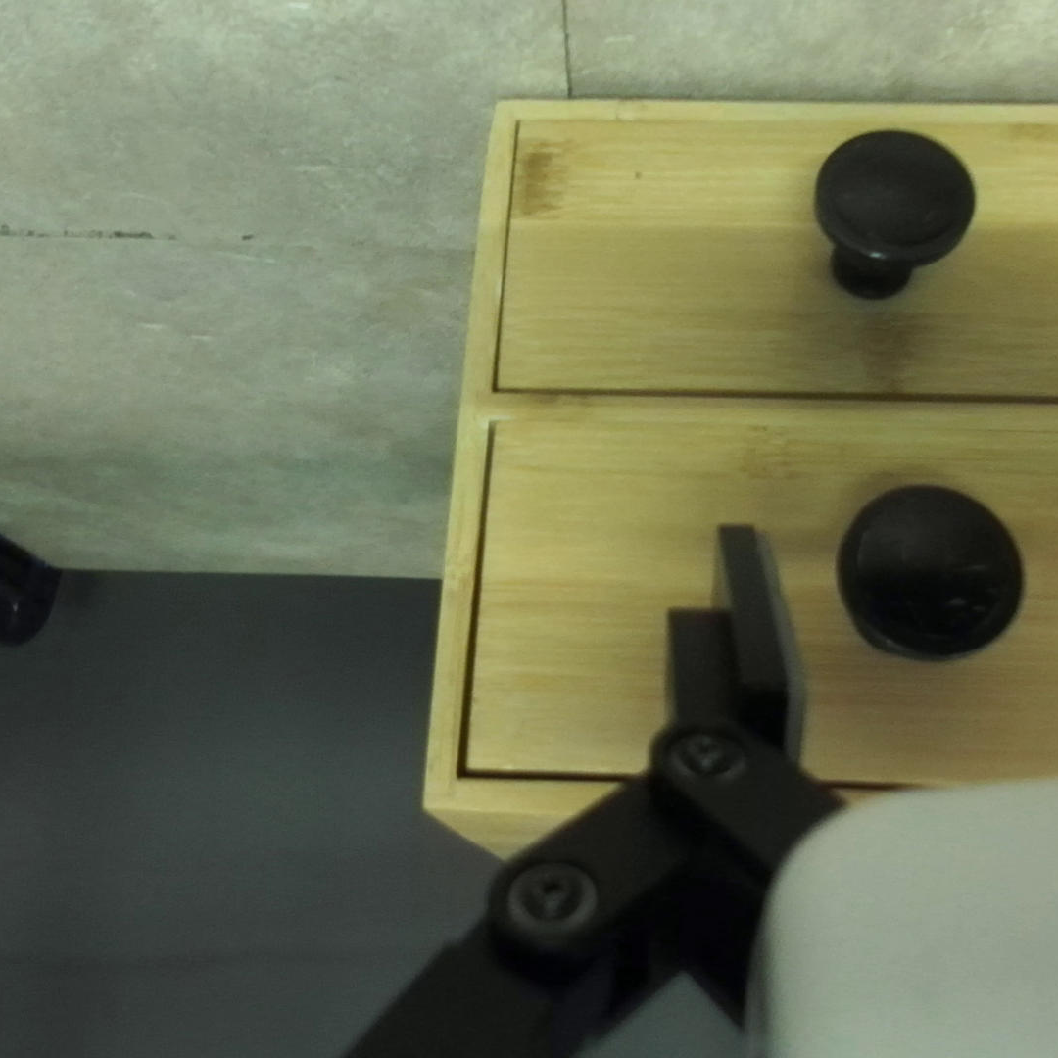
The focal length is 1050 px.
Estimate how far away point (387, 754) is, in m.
0.582
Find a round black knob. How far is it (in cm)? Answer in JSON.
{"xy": [893, 192], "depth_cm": 19.9}
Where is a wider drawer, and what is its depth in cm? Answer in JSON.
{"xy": [671, 295], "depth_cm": 22.0}
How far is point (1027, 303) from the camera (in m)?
0.217
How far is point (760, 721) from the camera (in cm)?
11.2
